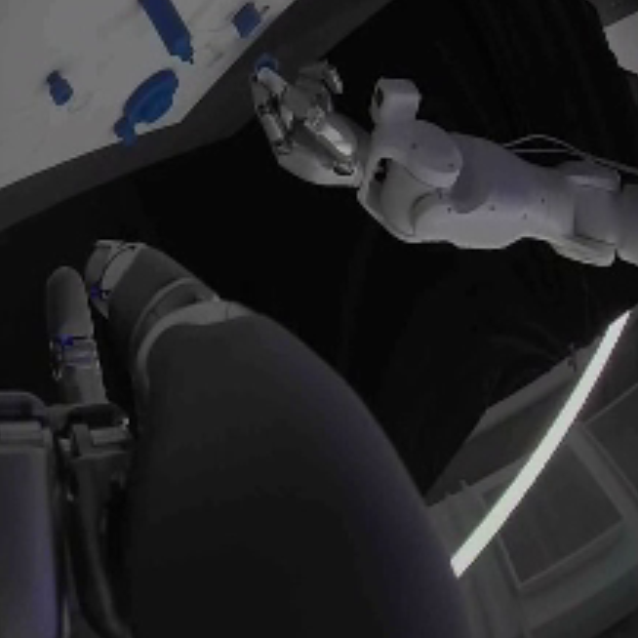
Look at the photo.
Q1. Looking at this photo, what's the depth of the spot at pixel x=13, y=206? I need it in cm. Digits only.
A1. 30.5

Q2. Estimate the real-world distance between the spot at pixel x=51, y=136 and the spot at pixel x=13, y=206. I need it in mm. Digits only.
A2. 100

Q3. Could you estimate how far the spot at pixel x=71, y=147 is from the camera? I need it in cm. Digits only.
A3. 31.3

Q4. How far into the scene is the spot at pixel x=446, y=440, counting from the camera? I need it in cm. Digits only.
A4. 130.2

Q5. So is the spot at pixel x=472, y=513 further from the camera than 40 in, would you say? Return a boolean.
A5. True

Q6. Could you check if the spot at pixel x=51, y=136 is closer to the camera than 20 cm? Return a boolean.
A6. False

